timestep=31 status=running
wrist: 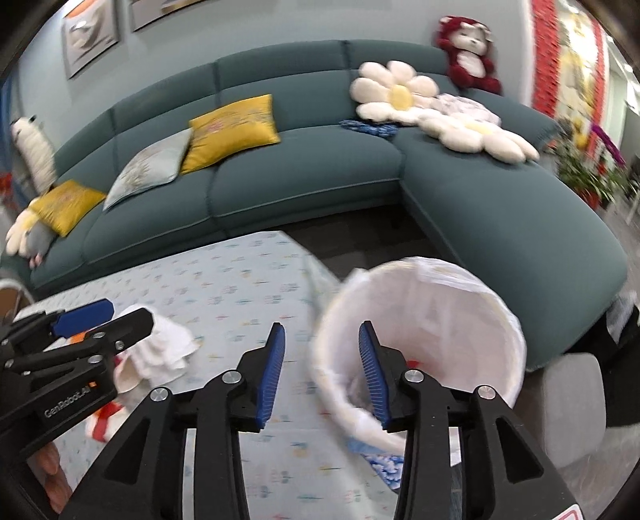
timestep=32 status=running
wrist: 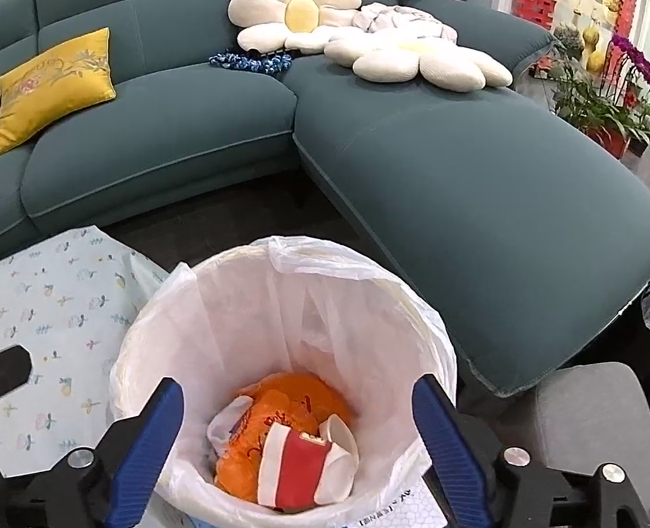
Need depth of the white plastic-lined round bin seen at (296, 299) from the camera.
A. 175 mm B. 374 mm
B.
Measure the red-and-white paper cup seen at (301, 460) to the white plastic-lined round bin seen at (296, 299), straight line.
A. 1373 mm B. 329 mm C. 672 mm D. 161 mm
D.
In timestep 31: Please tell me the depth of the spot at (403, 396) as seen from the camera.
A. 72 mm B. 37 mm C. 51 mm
A.
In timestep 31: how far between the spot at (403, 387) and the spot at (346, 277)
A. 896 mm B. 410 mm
A.
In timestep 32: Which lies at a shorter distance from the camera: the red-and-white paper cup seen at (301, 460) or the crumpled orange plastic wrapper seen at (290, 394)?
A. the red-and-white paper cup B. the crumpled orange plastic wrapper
A.
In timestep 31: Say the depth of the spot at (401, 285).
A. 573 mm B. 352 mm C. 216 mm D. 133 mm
B.
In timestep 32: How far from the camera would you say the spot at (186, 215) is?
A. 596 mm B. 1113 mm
B.
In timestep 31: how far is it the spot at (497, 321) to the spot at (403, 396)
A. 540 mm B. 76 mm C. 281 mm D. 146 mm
C.
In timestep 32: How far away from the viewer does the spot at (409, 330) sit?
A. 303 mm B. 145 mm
A.
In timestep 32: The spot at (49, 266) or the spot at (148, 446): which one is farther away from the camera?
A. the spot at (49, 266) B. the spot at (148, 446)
A.
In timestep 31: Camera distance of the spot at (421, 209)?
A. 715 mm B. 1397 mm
A.
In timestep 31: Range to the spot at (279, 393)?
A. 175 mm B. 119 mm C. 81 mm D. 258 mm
D.
